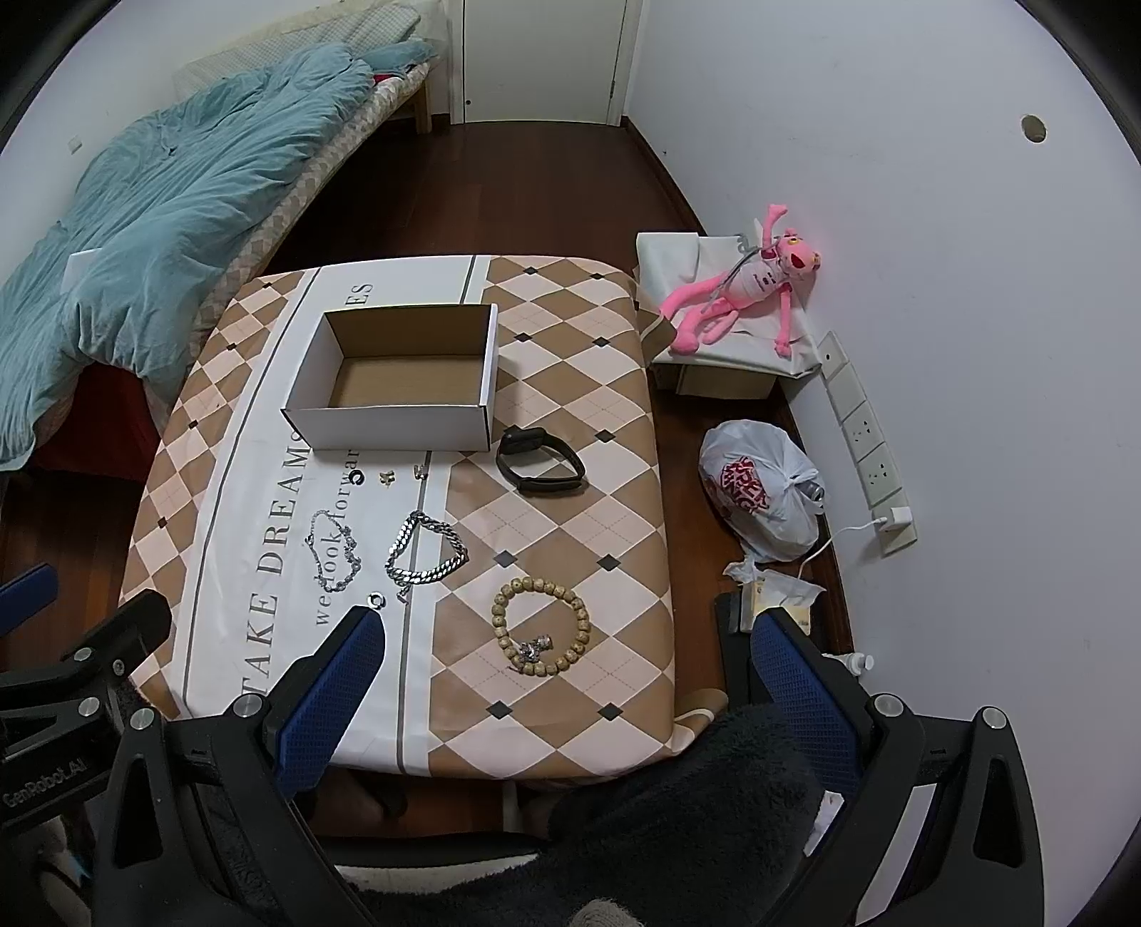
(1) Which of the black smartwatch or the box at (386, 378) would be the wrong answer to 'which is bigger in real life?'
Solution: The black smartwatch.
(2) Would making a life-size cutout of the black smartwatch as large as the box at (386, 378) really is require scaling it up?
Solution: Yes.
